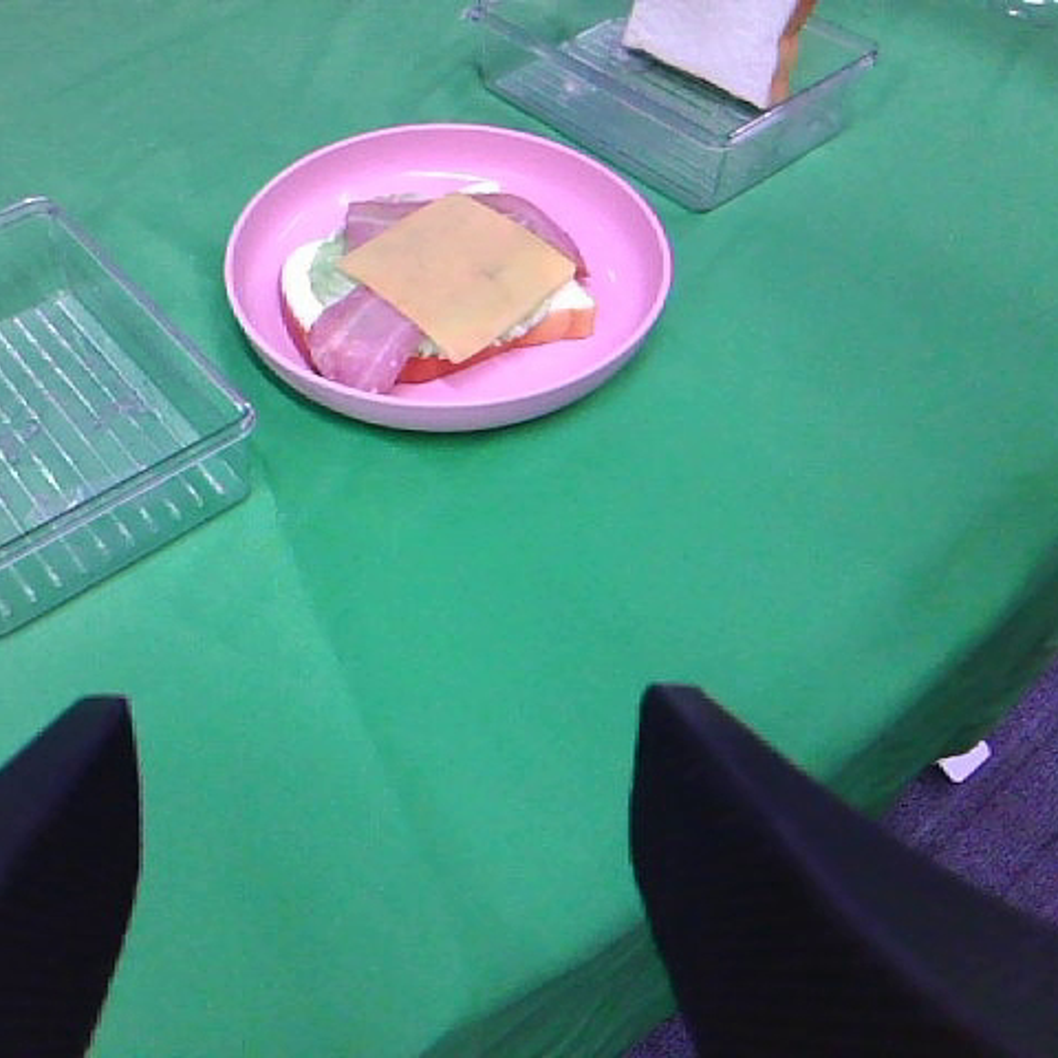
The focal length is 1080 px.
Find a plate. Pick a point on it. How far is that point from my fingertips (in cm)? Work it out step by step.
Where the fingertips would meet: at (378, 766), depth ~ 12.1 cm
Plate: at (406, 159), depth ~ 58.4 cm
Forward = object depth - fingertip depth = 58.4 - 12.1 = 46.3 cm
Right of the fingertips ~ 1.5 cm
Down from the fingertips ~ -20.4 cm
Straight-line distance = sqrt(forward**2 + right**2 + down**2) = sqrt(46.3**2 + 1.5**2 + (-20.4)**2) = 50.6 cm
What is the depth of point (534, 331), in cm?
50.2
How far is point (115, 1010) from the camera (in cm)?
33.3
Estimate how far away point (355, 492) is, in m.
0.463
